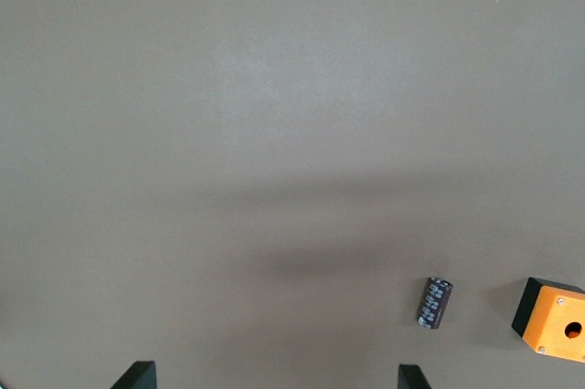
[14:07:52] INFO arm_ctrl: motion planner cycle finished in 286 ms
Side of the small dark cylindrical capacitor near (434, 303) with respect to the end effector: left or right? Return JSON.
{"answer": "right"}

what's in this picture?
a plain grey surface seen from above, with a small dark cylindrical capacitor and part of an orange and black box on the right, and two dark gripper tips at the bottom edge.

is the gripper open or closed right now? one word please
open

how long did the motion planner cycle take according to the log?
it took 286 ms.

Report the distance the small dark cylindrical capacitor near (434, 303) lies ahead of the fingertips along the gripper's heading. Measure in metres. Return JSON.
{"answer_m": 0.349}

